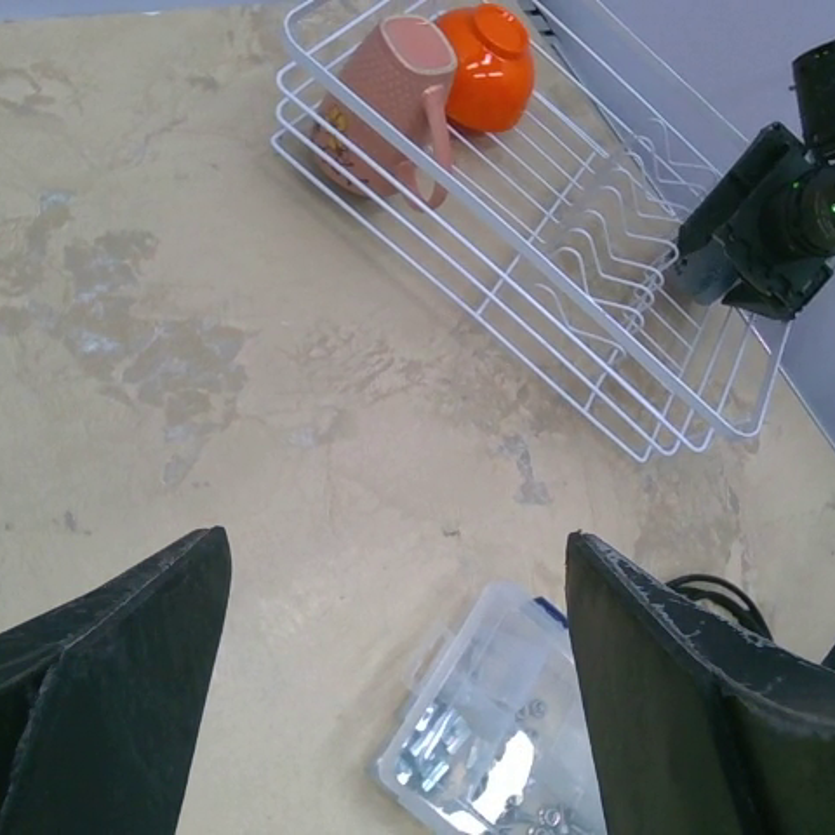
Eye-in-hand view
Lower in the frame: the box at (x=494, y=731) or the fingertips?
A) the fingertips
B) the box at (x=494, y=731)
B) the box at (x=494, y=731)
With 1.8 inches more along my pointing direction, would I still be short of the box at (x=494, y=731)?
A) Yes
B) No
A) Yes
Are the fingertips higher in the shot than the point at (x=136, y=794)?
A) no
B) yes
B) yes
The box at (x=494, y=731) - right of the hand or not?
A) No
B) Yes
B) Yes
